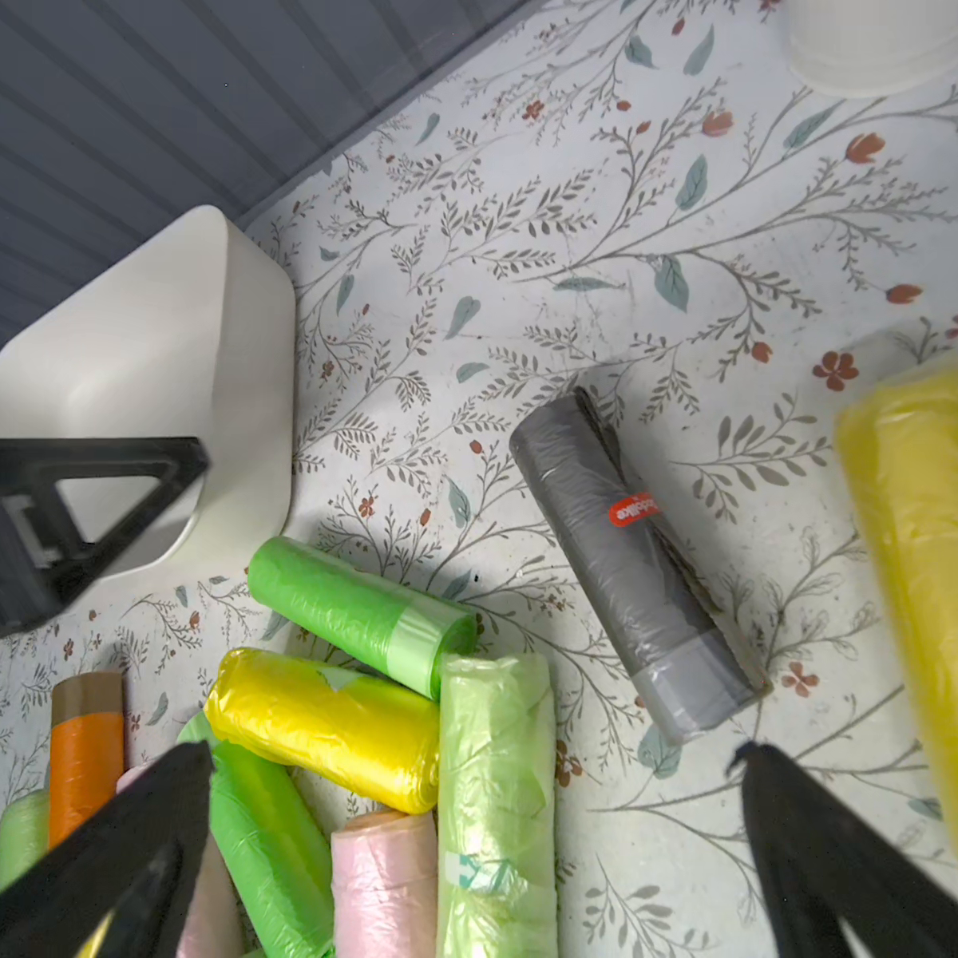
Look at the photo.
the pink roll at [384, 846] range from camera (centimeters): 24.5
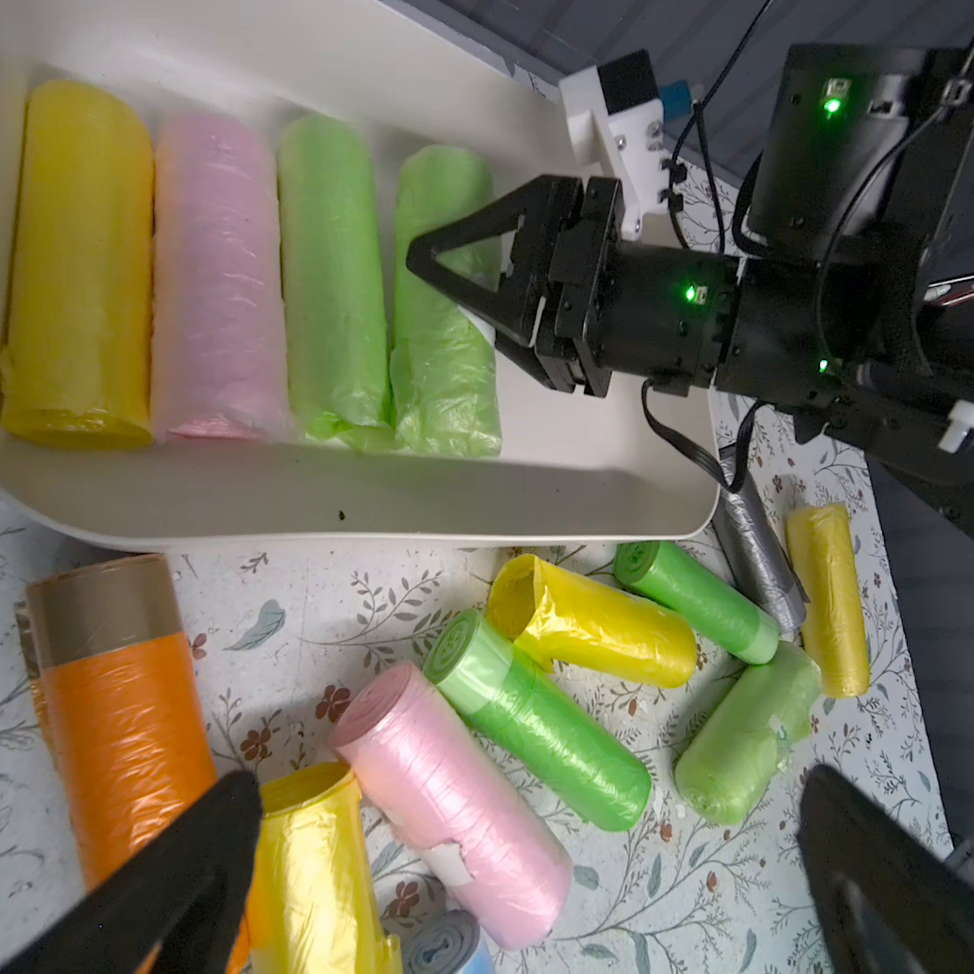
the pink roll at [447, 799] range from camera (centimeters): 24.0
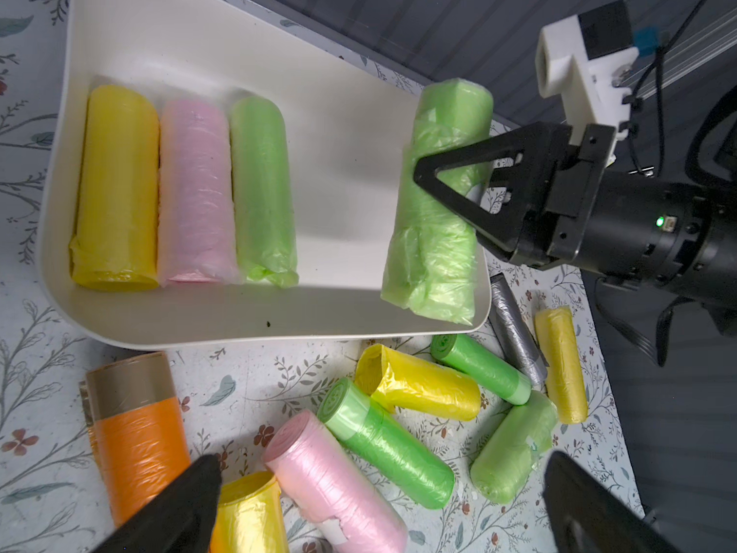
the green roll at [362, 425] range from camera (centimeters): 27.8
